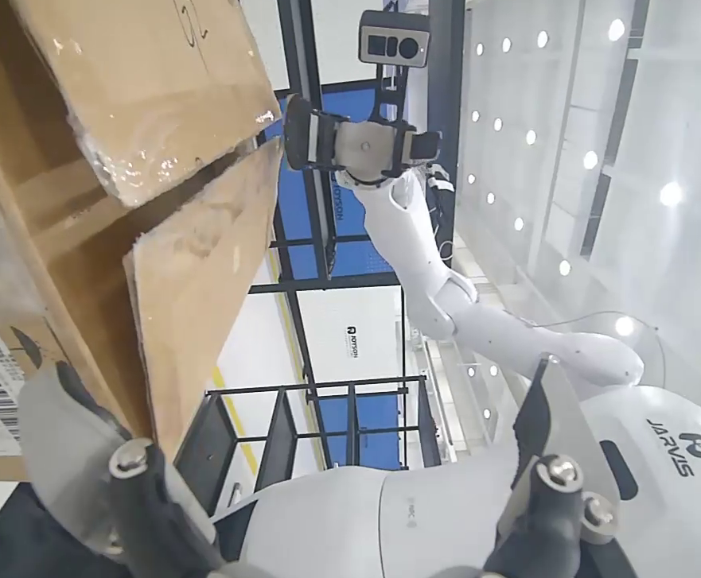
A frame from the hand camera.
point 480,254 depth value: 6.49 meters
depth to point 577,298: 5.30 meters
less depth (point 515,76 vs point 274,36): Point 274,36
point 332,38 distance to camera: 2.66 meters
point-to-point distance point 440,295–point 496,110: 6.65 meters
